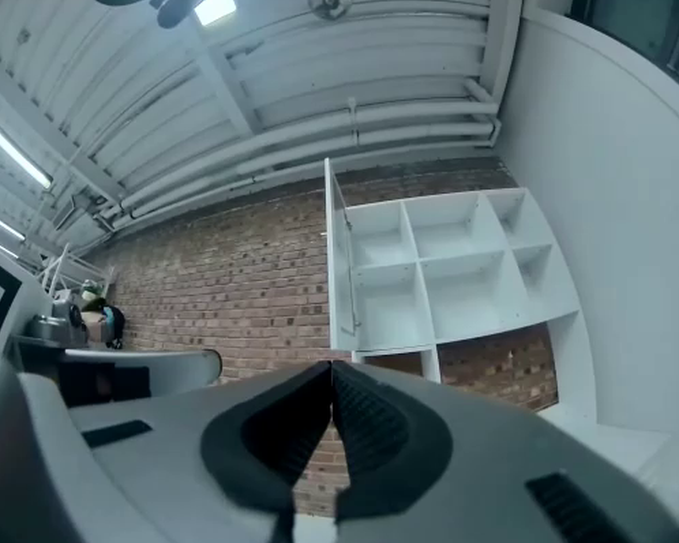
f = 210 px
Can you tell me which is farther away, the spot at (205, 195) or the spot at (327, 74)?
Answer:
the spot at (205, 195)
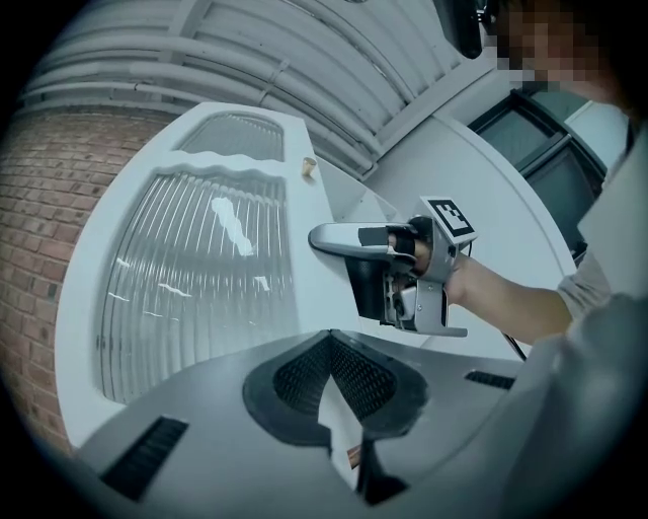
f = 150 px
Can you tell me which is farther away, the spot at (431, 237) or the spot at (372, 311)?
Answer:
the spot at (372, 311)
